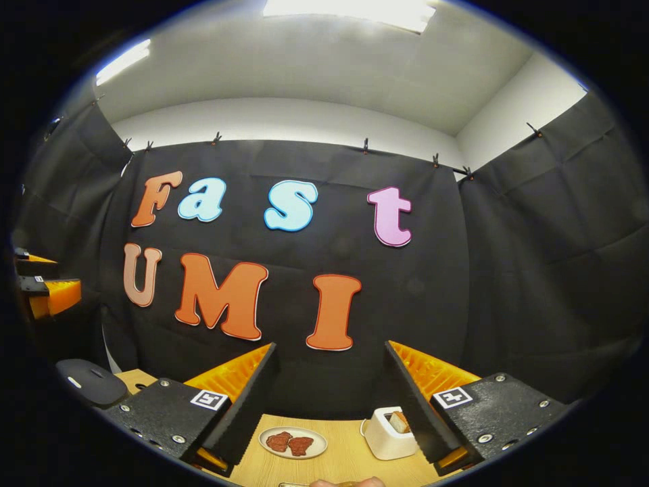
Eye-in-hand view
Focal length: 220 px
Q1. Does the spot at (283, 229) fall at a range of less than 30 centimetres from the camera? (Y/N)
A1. N

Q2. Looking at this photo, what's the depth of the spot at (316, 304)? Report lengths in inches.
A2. Somewhere near 28.6 inches.

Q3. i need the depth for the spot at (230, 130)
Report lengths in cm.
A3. I'd say 189.5 centimetres.

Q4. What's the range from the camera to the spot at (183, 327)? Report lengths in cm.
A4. Around 64.1 centimetres.

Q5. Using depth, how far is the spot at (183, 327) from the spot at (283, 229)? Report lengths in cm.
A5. 58.7 centimetres

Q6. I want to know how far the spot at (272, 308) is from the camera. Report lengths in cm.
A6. I'd say 70.3 centimetres.

